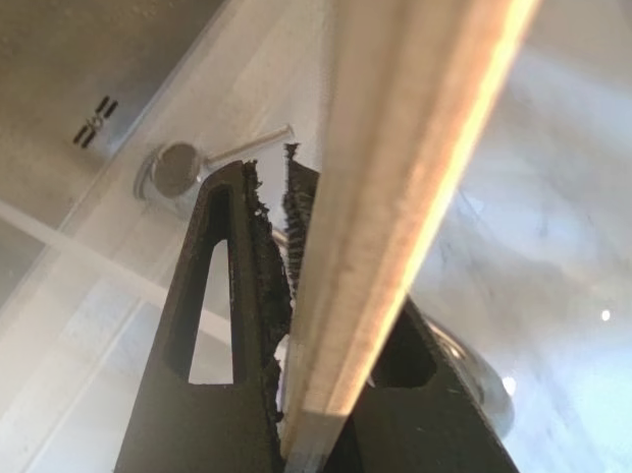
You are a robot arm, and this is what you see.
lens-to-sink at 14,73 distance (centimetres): 52.6
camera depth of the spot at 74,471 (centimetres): 53.0
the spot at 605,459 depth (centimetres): 56.8
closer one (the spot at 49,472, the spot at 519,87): spot at 49,472
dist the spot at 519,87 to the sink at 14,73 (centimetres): 47.6
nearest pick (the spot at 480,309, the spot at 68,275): spot at 68,275
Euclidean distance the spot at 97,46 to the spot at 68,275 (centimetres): 20.1
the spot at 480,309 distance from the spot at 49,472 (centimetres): 39.4
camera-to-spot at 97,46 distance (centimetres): 54.1
